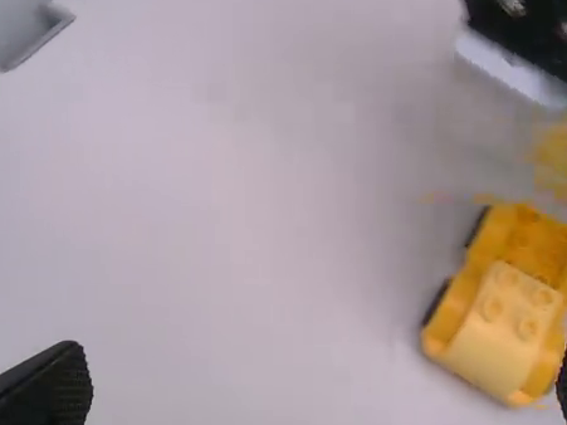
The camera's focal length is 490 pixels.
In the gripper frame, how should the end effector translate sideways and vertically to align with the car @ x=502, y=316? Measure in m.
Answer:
0.075m to the right, then 0.067m down
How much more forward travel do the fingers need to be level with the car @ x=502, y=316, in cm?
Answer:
~9.2cm
